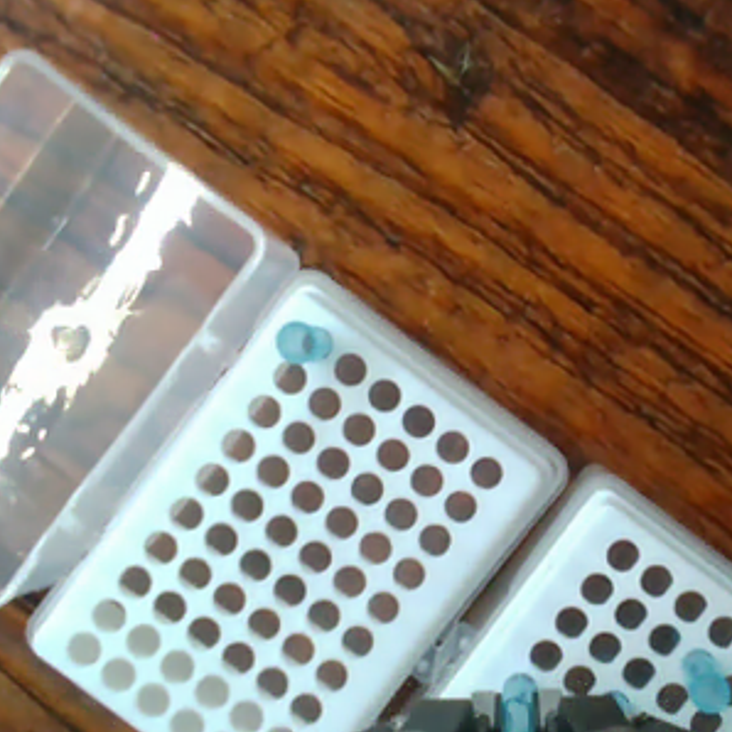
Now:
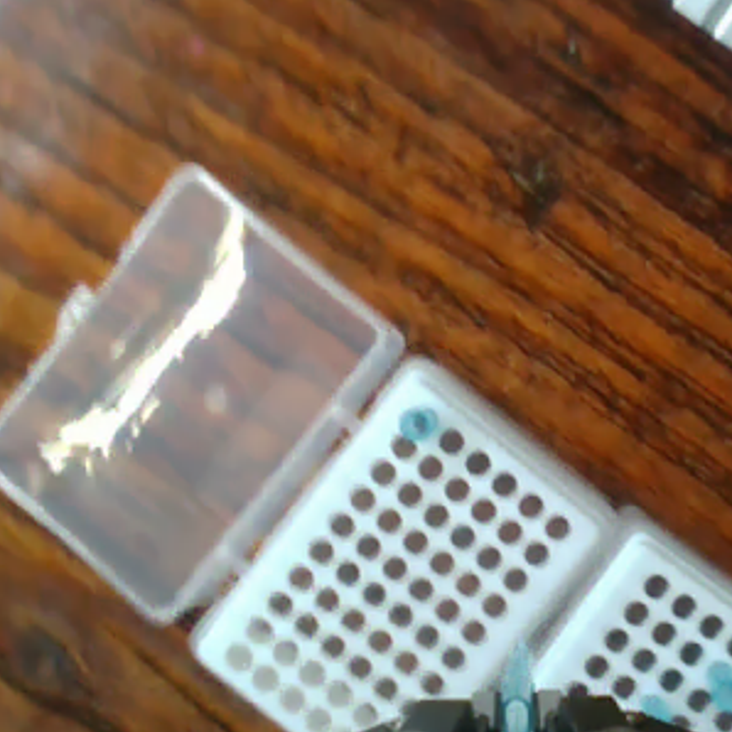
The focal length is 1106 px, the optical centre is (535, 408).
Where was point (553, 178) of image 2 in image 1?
[482, 65]
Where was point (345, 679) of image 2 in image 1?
[219, 672]
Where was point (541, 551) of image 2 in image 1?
[467, 503]
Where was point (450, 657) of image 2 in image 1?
[355, 640]
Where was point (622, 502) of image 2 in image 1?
[570, 451]
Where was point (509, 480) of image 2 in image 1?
[425, 414]
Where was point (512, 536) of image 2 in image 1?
[429, 486]
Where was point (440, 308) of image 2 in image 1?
[344, 223]
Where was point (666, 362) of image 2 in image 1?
[620, 289]
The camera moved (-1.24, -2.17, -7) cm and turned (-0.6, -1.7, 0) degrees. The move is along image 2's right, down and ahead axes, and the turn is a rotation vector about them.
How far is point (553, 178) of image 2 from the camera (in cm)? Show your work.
In image 1: (482, 65)
Lens distortion: small
Without the rotation = (482, 65) rotated by (0.6, 1.7, 0) degrees = (515, 53)
Shift in y = 53 - 178 = -125 px
Pixels from centre = 53 - 408 = -355 px
Depth = (focal length × move down - pixels from centre × move ahead) / shift = (1106 × (-2.17) - (-355) × (-7)) / (-125) = (-2400.02 - 2485) / (-125) = -4885.02 / (-125) = 39.1 cm
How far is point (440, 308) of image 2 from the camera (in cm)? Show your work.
In image 1: (344, 223)
Lens distortion: small
Without the rotation = (344, 223) rotated by (0.6, 1.7, 0) degrees = (377, 212)
Shift in y = 212 - 308 = -96 px
Pixels from centre = 212 - 408 = -196 px
Depth = (focal length × move down - pixels from centre × move ahead) / shift = (1106 × (-2.17) - (-196) × (-7)) / (-96) = (-2400.02 - 1372) / (-96) = -3772.02 / (-96) = 39.3 cm
